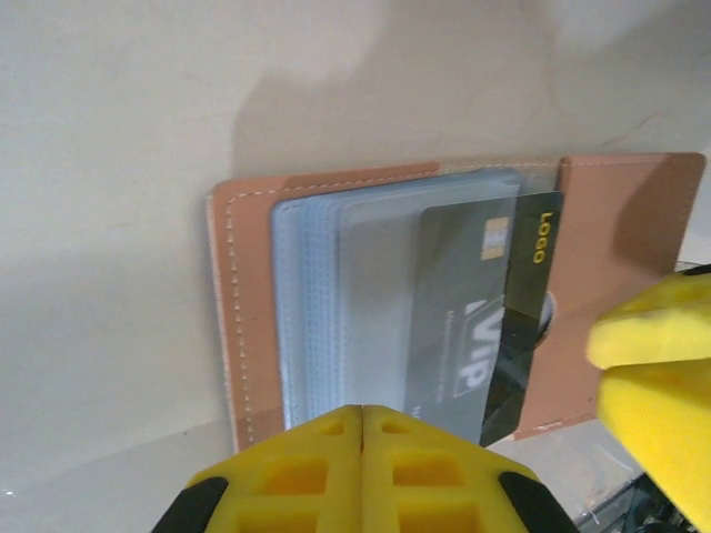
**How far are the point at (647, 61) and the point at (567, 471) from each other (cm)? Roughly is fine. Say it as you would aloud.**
Nineteen centimetres.

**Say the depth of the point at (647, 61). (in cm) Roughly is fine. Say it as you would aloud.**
Fifteen centimetres.

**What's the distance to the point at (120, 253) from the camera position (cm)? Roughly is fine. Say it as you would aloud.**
Eight centimetres.

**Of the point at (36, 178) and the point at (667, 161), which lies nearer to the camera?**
The point at (36, 178).

